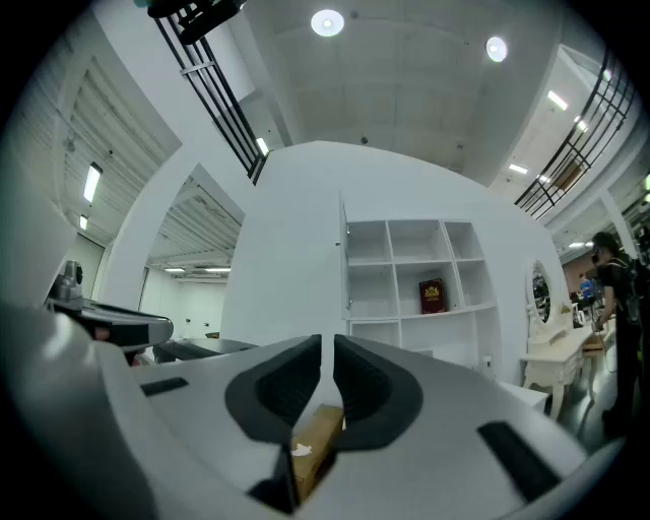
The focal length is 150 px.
Input: Estimate the distance from the camera to the spot at pixel (x=314, y=206).
A. 9.0 ft
B. 2.7 ft
C. 5.0 ft
Output: C
Input: Now find how far the spot at pixel (x=271, y=237) is from the spot at pixel (x=328, y=343).
A. 3.6 ft
B. 7.2 ft
Output: A
Input: Kindly provide the distance between the spot at pixel (x=314, y=206) and the spot at pixel (x=326, y=257).
A. 0.8 ft
B. 1.2 ft
C. 1.9 ft
D. 0.5 ft
Output: C
Input: Estimate the distance that separates the spot at pixel (x=408, y=163) and the spot at pixel (x=328, y=264).
A. 1.3 ft
B. 3.4 ft
C. 2.1 ft
D. 5.4 ft
Output: D
Input: What's the camera depth reading for the spot at pixel (x=271, y=237)?
A. 4.8 ft
B. 2.8 ft
C. 8.1 ft
D. 13.9 ft
Output: A
